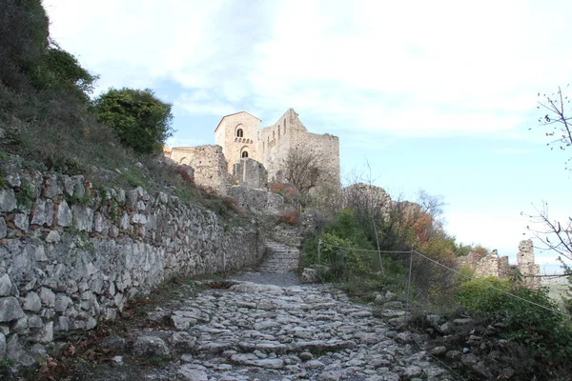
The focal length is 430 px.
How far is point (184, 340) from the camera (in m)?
5.355
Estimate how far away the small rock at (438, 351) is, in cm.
512.1
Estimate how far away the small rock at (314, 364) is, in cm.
521.5
